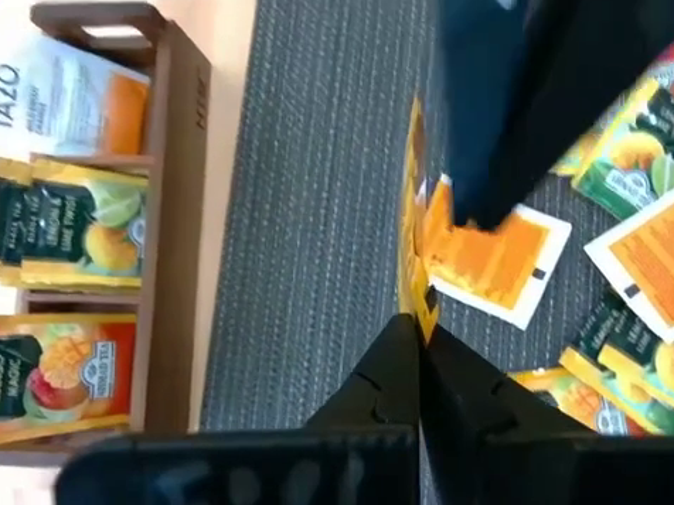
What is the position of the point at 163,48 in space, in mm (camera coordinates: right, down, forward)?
(-101, -119, 278)

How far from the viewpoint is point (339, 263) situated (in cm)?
28.7

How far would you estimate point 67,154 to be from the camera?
285 millimetres

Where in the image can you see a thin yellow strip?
(414,211)

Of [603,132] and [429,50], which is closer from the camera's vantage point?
[603,132]

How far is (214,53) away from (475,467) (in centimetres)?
32.1

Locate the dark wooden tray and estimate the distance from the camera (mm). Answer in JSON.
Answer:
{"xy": [193, 211], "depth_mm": 299}

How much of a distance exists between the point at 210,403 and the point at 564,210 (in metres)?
0.25

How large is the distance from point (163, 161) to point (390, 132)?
0.449 feet

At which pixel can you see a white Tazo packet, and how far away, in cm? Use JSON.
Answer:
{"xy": [65, 98], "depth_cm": 28.7}

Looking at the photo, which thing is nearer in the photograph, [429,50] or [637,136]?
[637,136]

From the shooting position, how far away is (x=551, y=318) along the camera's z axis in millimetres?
262

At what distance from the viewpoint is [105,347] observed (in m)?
0.29

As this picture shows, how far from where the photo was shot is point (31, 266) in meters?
0.26

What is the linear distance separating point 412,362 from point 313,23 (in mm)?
287

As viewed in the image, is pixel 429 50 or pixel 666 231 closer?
pixel 666 231

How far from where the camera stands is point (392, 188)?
0.29m

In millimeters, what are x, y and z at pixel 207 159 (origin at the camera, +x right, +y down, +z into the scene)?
(-84, -61, 311)

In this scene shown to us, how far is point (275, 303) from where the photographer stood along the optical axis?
29.2cm

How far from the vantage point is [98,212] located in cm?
27.9
